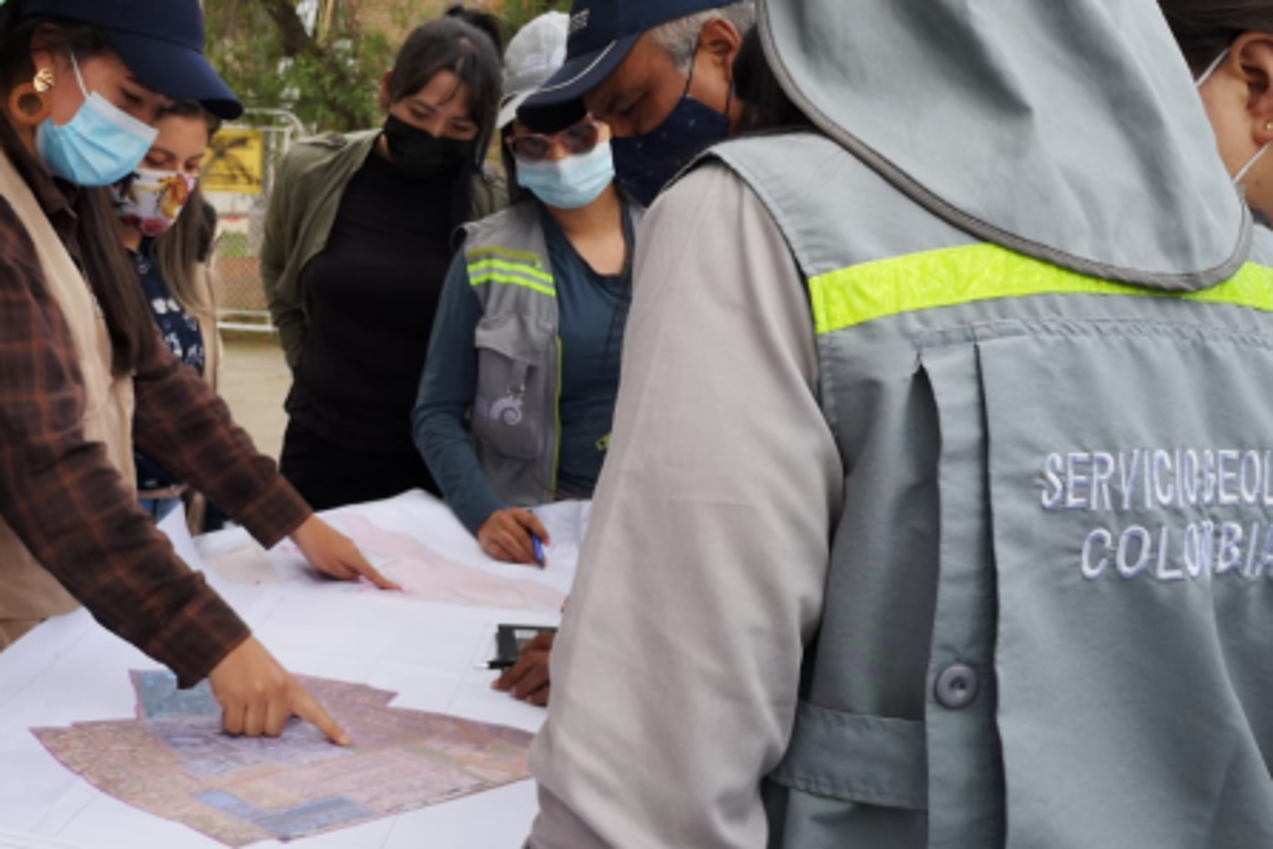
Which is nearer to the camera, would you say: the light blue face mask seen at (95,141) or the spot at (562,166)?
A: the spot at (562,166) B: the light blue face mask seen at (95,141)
B
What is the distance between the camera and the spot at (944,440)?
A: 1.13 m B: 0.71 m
A
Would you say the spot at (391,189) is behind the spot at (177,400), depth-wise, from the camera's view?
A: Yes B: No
A
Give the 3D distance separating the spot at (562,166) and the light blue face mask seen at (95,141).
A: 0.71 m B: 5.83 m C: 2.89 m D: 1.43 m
A
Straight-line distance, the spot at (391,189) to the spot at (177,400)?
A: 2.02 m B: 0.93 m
B
